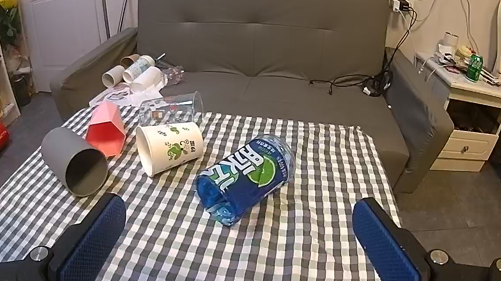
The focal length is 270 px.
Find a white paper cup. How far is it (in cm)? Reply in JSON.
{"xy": [165, 147], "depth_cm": 34.3}
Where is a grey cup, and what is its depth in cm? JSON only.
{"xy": [79, 165], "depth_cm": 34.8}
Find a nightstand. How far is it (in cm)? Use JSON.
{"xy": [465, 153], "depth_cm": 98.1}
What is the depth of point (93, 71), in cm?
101.4
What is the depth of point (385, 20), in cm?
102.1
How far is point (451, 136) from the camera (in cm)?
96.4
